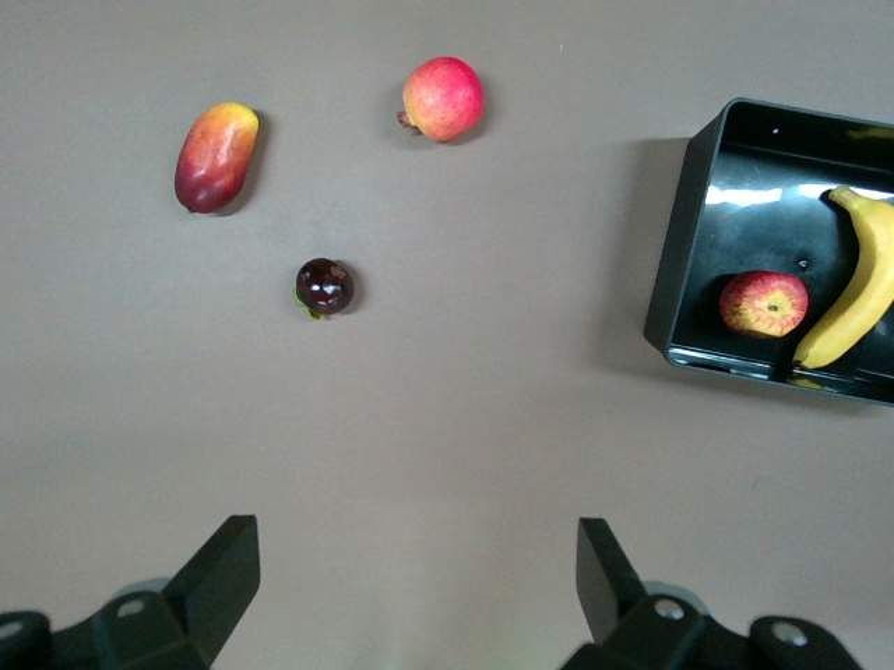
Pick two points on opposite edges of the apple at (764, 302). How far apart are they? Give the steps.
Actual size ≈ 6.4 cm
Edge pixels: (764, 271), (764, 337)
Size in the image = 337 - 271 = 66 px
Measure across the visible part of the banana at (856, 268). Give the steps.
Actual size ≈ 16.7 cm
Edge pixels: (837, 360), (871, 198)
Size in the image = √((871 - 837)² + (360 - 198)²) = 166 px
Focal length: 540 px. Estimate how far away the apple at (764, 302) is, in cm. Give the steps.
Distance = focal length × actual size / size in the image = 540 × 6.4 / 66 = 52.4 cm
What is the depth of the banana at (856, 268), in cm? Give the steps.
Distance = focal length × actual size / size in the image = 540 × 16.7 / 166 = 54.3 cm
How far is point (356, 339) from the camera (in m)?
0.615
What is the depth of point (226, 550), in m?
0.129
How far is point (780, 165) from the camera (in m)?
0.565
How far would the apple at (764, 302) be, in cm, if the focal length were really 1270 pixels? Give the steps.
Distance = focal length × actual size / size in the image = 1270 × 6.4 / 66 = 123.2 cm
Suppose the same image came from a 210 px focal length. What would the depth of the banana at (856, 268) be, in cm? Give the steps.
Distance = focal length × actual size / size in the image = 210 × 16.7 / 166 = 21.1 cm
